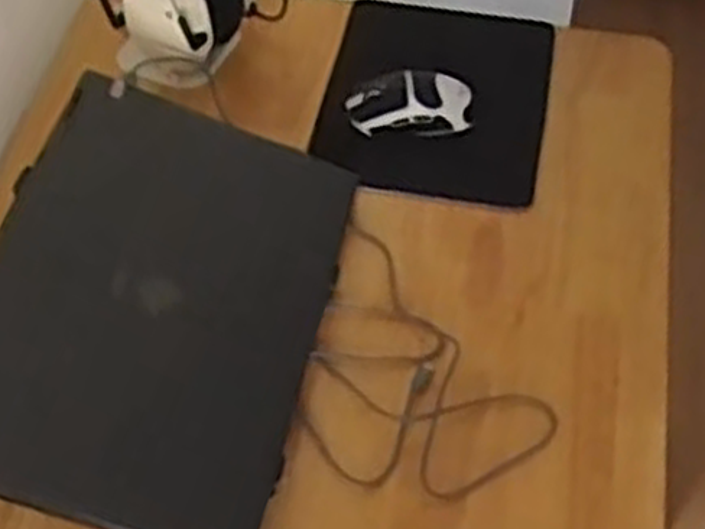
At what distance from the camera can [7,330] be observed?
77.8 centimetres

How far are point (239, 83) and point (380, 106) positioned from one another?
137mm

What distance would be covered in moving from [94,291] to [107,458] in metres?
0.139

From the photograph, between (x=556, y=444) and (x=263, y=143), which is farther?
(x=263, y=143)

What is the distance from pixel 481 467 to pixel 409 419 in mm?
64

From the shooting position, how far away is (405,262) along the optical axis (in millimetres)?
926

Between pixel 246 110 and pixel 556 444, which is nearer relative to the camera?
pixel 556 444

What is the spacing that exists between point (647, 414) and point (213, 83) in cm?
49.1

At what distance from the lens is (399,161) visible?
1007 millimetres

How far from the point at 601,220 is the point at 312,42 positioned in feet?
1.126

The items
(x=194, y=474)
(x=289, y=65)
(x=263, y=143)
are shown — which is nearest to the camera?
(x=194, y=474)

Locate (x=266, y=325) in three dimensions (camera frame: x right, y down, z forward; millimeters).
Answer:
(-68, 49, 869)

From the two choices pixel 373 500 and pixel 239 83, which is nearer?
pixel 373 500

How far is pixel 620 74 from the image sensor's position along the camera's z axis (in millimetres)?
1065

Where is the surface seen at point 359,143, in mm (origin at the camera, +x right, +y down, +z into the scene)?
(6, -110, 1005)

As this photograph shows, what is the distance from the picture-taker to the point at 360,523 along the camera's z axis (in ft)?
2.564

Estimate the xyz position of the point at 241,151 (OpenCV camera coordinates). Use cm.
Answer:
(-9.4, -9.7, 94.1)

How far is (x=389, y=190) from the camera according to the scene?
96.9 cm

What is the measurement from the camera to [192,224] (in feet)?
2.929

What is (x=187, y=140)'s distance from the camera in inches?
36.39

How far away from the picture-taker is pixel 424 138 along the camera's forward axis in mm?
1001

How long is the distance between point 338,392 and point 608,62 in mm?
458

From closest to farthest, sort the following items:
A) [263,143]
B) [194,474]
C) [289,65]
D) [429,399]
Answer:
[194,474] < [429,399] < [263,143] < [289,65]
